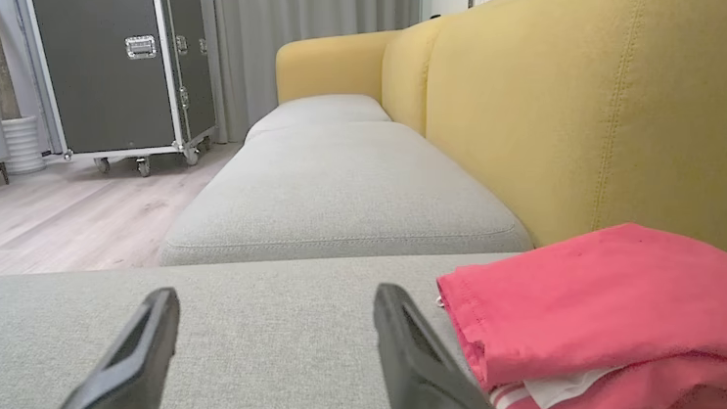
Input: I need the actual distance from the surface at <460, 337> to the garment at pixel <651, 341>, not the on-screen one. (Unit: cm)
Output: 11.6
Input: Need to know the nearer one: the surface at <504, 310> or the garment at pixel <651, 341>.
Output: garment at pixel <651, 341>
Input: Need depth of the surface at <460, 337> from the camera. (Unit: cm)
Output: 33.2
Input: How far off is the surface at <264, 83> from whoever took this picture? (Unit: cm)
Output: 364.2
Input: Tell me the distance between the camera and the surface at <258, 173>. (Unit: cm)
Output: 93.5
Input: how far away is the surface at <477, 39> from the camera in this shot
(Unit: cm)
Output: 114.2
